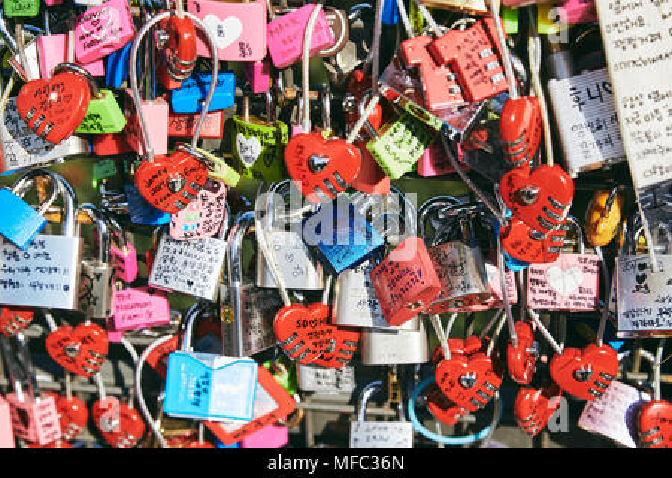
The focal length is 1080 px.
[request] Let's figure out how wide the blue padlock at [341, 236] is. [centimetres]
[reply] 4 cm or so.
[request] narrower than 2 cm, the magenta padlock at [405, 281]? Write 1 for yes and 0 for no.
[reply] 0
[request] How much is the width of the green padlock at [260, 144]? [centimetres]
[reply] Close to 4 cm.
